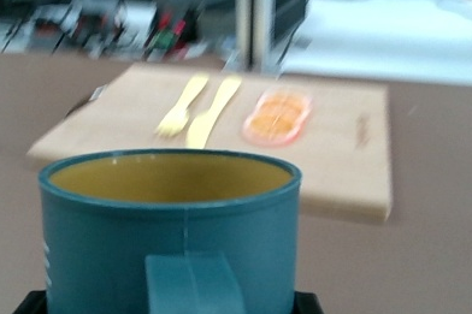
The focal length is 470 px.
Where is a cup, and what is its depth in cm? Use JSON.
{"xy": [171, 241], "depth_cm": 11.2}
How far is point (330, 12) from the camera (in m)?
1.004
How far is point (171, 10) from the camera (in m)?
0.824
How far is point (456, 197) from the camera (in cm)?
38.5
